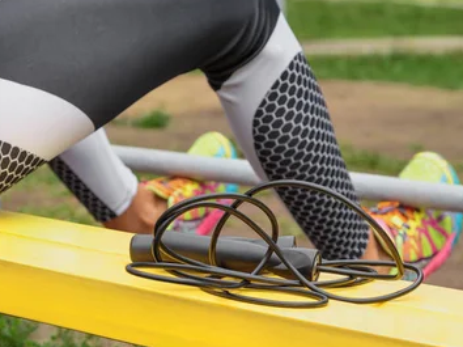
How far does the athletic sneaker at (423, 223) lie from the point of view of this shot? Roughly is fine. That's 6ft.
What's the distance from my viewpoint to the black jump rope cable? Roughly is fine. 5ft from the camera.
